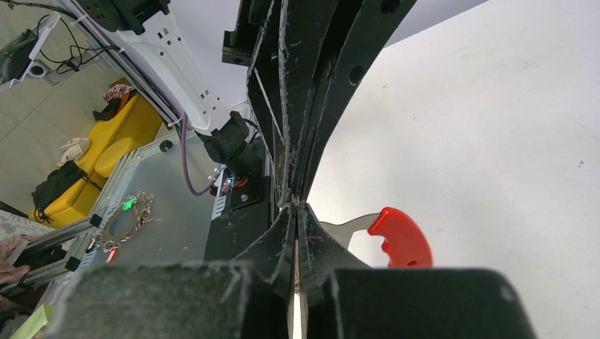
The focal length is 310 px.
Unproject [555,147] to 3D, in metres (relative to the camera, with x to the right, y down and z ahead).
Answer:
(0.334, -0.032, 0.397)

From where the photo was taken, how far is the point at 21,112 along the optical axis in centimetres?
242.7

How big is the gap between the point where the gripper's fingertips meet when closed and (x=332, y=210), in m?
0.347

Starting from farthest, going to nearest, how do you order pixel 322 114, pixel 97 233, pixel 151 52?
pixel 97 233 > pixel 151 52 > pixel 322 114

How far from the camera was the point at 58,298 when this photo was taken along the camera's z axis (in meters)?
0.657

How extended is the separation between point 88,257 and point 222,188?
378 millimetres

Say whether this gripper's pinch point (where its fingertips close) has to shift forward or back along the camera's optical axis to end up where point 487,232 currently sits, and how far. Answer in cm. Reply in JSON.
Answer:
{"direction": "forward", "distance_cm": 21.6}

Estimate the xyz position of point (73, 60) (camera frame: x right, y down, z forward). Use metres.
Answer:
(-0.575, -0.284, 0.766)

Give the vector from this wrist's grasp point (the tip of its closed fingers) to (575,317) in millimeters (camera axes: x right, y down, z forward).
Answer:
(257, 118, 133)

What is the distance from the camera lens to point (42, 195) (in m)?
2.235

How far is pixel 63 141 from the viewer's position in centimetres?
266.1

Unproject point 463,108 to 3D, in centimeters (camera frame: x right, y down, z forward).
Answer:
(27.5, -10.7, 51.1)

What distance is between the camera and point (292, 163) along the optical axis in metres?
0.161

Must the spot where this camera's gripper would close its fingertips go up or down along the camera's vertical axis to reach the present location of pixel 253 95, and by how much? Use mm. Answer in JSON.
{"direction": "up", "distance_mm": 65}

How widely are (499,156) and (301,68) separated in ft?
1.307

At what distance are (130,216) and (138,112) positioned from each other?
8.270 feet

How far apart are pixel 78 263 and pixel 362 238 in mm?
682

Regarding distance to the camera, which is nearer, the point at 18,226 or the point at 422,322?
the point at 422,322

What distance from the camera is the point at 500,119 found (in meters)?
0.464

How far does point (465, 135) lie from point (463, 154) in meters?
0.040

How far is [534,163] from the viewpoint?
395 millimetres

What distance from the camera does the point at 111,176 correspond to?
38.10 inches

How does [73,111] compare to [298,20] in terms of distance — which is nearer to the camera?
[298,20]

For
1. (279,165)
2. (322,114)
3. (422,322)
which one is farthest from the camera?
(279,165)

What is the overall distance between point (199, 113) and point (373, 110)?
0.332 m

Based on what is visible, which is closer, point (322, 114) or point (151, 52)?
point (322, 114)

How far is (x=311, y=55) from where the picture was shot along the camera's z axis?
0.136 metres
